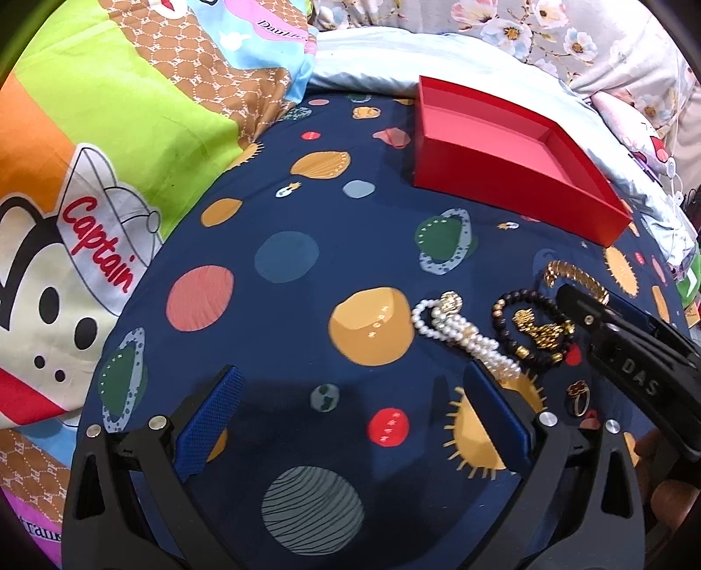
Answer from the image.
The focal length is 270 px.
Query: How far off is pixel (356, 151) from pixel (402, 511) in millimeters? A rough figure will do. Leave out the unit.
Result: 280
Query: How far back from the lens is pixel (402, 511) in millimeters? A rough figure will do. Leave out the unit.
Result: 93
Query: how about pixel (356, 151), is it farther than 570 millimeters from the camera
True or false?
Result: False
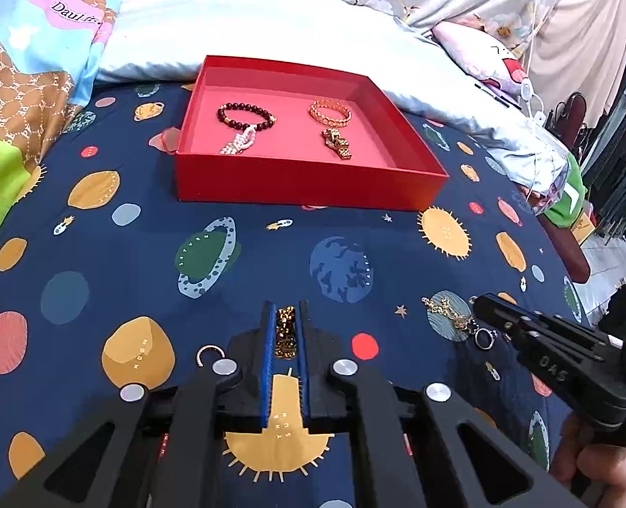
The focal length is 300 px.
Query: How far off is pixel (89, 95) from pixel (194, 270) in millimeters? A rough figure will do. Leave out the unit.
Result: 330
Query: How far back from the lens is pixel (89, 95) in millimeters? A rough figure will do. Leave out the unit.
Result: 287
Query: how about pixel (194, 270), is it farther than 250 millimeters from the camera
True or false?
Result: False
